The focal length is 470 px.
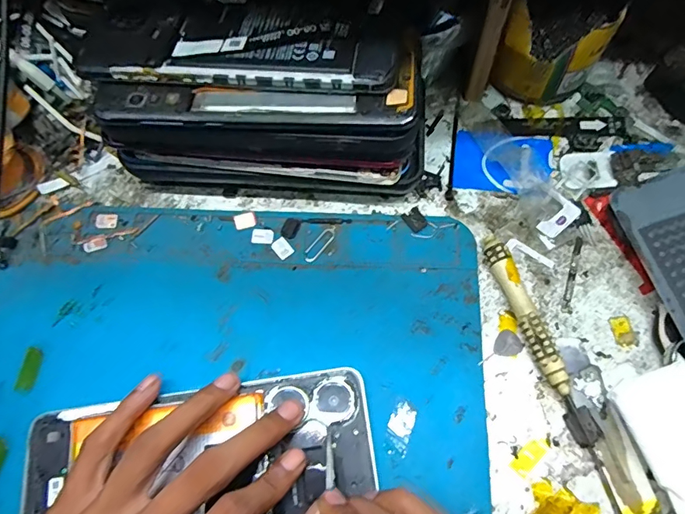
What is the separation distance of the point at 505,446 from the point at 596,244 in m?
0.130

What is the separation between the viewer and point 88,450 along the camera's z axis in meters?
0.212

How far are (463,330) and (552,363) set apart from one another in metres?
0.048

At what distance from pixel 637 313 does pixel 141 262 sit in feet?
0.936

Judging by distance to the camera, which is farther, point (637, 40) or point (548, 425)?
point (637, 40)

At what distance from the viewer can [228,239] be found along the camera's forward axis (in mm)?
283

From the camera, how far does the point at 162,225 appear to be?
0.290 metres

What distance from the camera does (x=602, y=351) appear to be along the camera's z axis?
0.801 ft

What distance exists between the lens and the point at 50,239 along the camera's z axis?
0.290m

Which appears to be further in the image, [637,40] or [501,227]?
[637,40]

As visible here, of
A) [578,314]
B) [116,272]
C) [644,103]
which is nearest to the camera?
[578,314]

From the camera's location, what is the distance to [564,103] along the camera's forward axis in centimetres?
30.8

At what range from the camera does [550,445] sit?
0.741 feet

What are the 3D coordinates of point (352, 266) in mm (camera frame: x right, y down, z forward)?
(6, 6, 269)

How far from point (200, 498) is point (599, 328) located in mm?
218

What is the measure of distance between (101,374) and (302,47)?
7.87 inches

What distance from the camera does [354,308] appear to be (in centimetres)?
25.9

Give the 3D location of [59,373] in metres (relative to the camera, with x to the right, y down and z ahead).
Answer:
(-0.153, 0.064, 0.258)

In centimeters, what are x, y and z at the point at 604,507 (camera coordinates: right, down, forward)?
(12.7, 12.2, 21.3)

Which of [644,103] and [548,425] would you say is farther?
[644,103]

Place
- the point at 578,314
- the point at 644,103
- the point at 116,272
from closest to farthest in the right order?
1. the point at 578,314
2. the point at 116,272
3. the point at 644,103

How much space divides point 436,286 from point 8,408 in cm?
23.9

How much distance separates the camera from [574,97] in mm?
309
